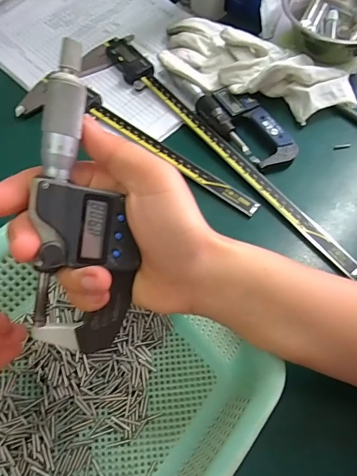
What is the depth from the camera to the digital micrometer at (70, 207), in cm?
19.2
